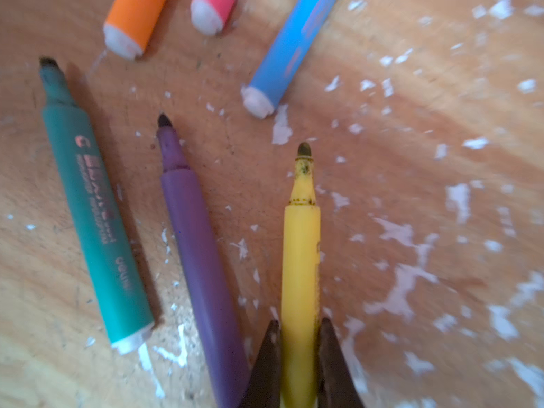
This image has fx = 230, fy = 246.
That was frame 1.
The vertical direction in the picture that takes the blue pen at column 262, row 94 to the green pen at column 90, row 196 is down.
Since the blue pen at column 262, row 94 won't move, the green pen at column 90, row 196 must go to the right in the image to meet it.
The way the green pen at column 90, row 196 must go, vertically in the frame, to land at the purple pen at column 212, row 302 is down.
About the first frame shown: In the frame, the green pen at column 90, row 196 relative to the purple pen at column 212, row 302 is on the left.
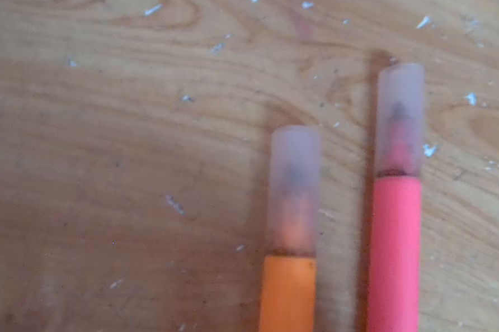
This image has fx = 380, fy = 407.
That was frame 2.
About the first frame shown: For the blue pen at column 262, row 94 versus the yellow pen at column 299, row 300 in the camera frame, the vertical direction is up.
